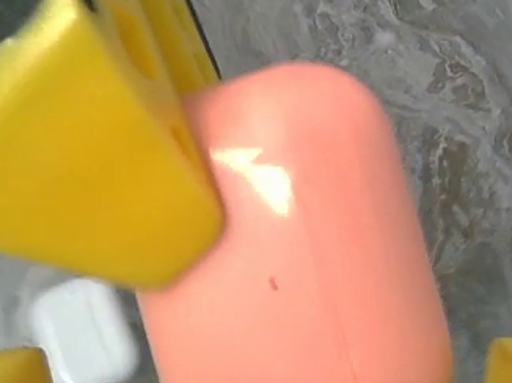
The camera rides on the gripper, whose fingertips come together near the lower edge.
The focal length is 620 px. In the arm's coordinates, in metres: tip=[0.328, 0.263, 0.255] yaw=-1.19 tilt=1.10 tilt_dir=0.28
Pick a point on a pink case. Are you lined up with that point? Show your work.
Pink case: pixel (299, 267)
Going straight down, the gripper lands at: (268, 373)
Error right in the picture ≈ 0.001 m
Error up in the picture ≈ 0.008 m
Picture right, in the arm's axes = (cos(yaw), sin(yaw)) = (cos(-1.19), sin(-1.19)) = (0.372, -0.928)
Picture up, in the arm's axes = (-sin(yaw), cos(yaw)) = (0.928, 0.372)
Move = error right · picture right + error up · picture up = 0.001 · (0.372, -0.928) + 0.008 · (0.928, 0.372) = (0.008, 0.002) m
Goal = tip + move = (0.328, 0.263) + (0.008, 0.002) = (0.336, 0.265) m
Length of the move = √(0.008² + 0.002²) = 0.008 m
Lined up (within 0.02 m)? 0.008 < 0.02, so yes
